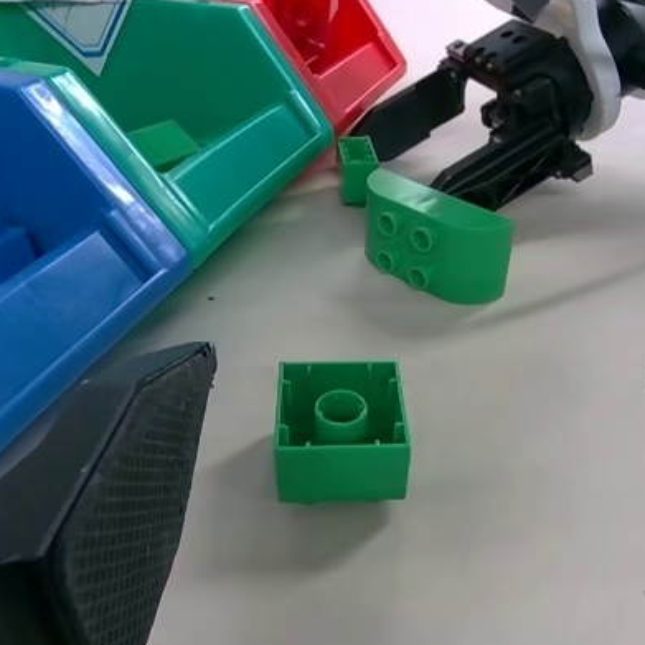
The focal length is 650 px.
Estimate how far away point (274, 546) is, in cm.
15.4
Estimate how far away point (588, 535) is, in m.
0.158
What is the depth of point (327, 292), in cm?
24.1
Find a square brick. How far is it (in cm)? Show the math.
Position in the image: (343, 431)
Endpoints: (340, 364), (343, 500)
Apparent size = sqrt((343 - 340)**2 + (500 - 364)**2) = 136 px
Real size ~ 3.5 cm
Depth = focal length * real size / apparent size = 650 * 3.5 / 136 = 16.7 cm
